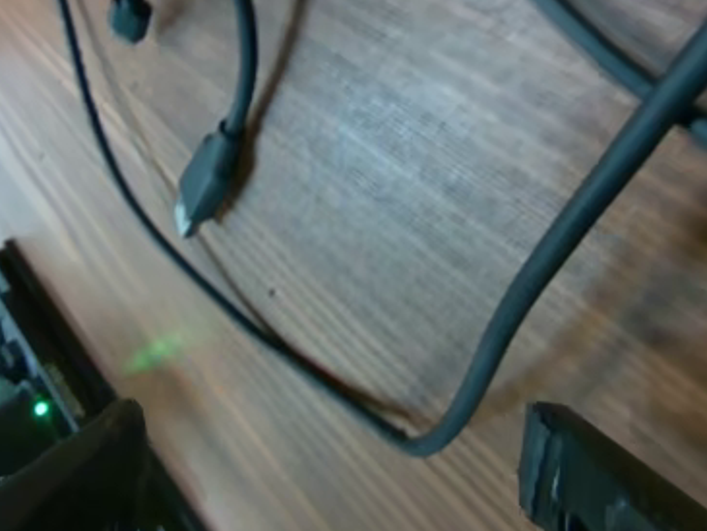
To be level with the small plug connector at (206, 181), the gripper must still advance 0.081 metres.
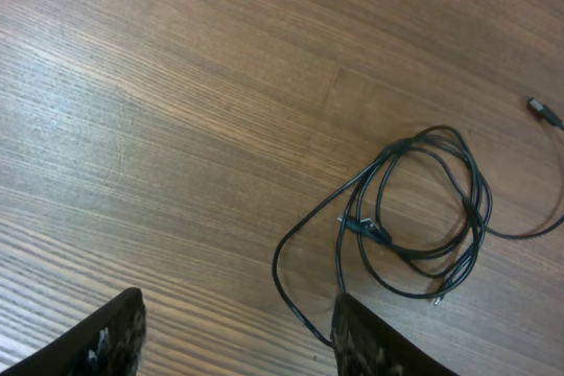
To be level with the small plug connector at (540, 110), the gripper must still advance 0.260 metres.
